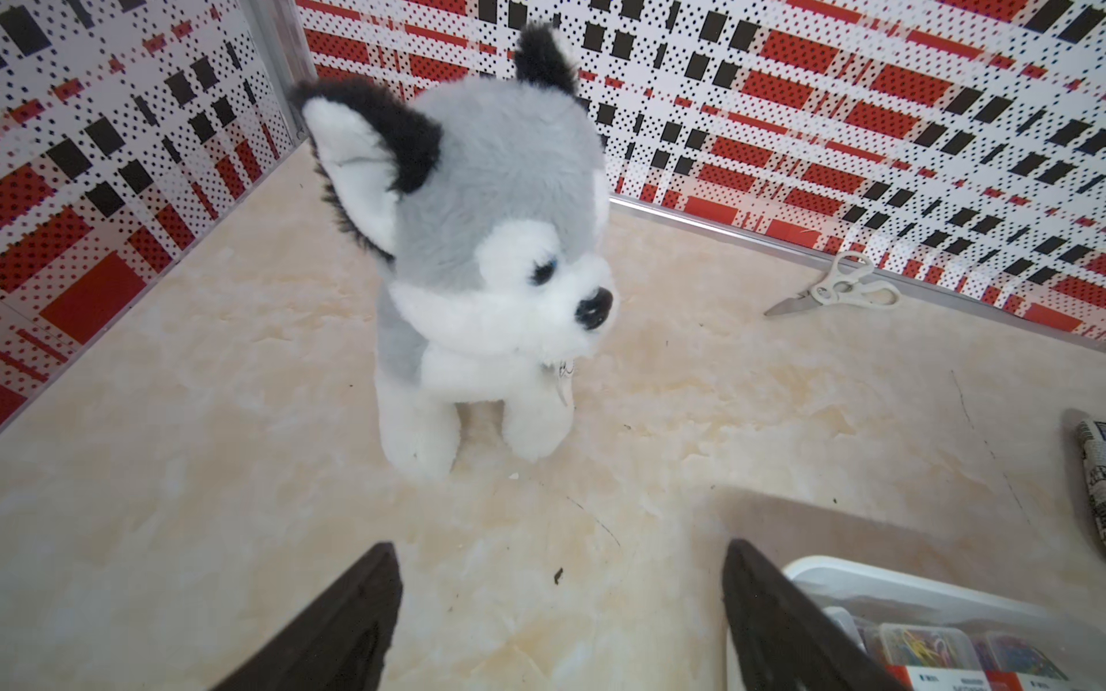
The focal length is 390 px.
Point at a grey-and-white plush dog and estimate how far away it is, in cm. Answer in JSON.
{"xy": [466, 176], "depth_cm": 12.8}
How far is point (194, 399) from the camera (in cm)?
27.9
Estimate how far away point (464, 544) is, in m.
0.258
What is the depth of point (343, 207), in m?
0.136
